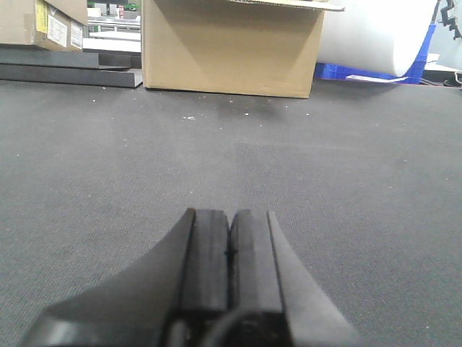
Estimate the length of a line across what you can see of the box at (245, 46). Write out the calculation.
Actual size ≈ 43.3 cm
Edge pixels: (142, 44), (317, 49)
Size in the image = √((317 − 142)² + (49 − 44)²) = 175 px
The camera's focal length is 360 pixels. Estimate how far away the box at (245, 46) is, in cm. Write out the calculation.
Depth = focal length × actual size ÷ size in the image = 360 × 43.3 ÷ 175 = 89.1 cm
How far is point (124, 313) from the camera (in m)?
0.061
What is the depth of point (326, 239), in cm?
36.1
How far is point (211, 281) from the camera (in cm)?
8.3
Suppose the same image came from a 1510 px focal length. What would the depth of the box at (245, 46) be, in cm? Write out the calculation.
Depth = focal length × actual size ÷ size in the image = 1510 × 43.3 ÷ 175 = 373.6 cm
